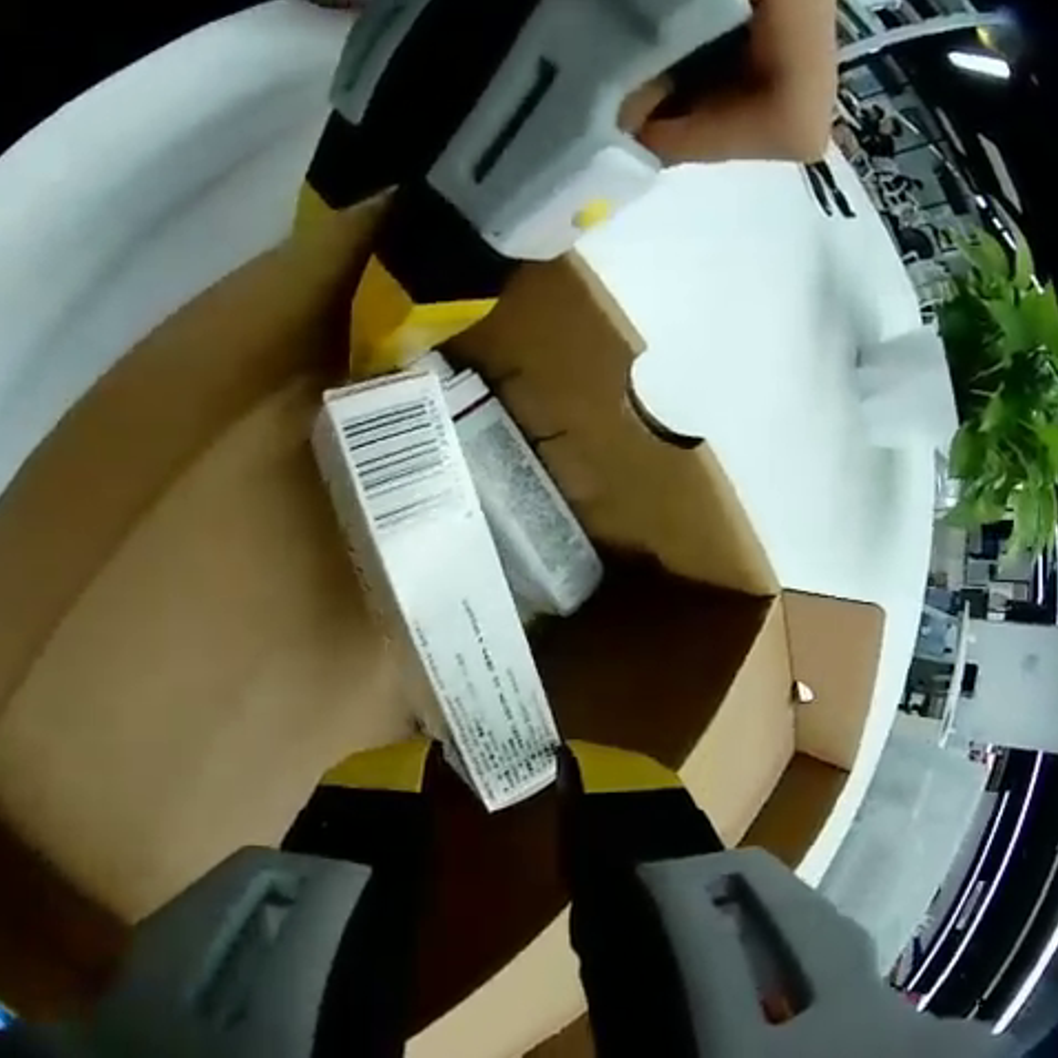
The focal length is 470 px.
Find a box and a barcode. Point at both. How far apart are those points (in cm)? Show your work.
Box: at (153, 654), depth ≈ 12.6 cm
Barcode: at (395, 443), depth ≈ 10.1 cm
Offset across the image ≈ 11.0 cm
Depth offset = 12.6 - 10.1 = 2.5 cm
Distance = √(offset across the image² + depth offset²) = √(11.0² + 2.5²) = 11.3 cm
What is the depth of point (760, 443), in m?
0.273
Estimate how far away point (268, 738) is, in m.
0.144
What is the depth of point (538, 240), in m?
0.073
